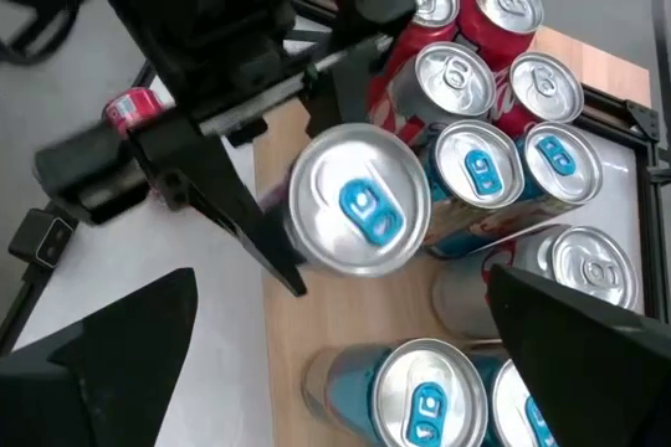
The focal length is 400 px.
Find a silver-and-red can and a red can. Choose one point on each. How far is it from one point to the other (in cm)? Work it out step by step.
Silver-and-red can: pixel (541, 91), depth ≈ 25.4 cm
Red can: pixel (498, 22), depth ≈ 25.7 cm
Difference across the image ≈ 5.2 cm
Depth difference = 25.7 - 25.4 = 0.3 cm
Total distance = √(difference across the image² + depth difference²) = √(5.2² + 0.3²) = 5.2 cm
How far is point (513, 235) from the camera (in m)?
0.26
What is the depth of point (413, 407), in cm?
16.2
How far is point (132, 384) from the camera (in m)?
0.07
